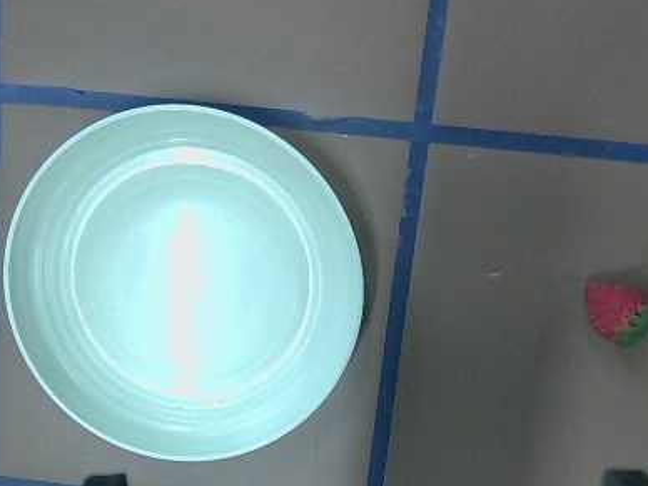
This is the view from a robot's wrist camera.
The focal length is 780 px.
Input: How wide is the pale green plate, so I know how far to open the claw in metres? No need to be exact.
Output: 0.20 meters
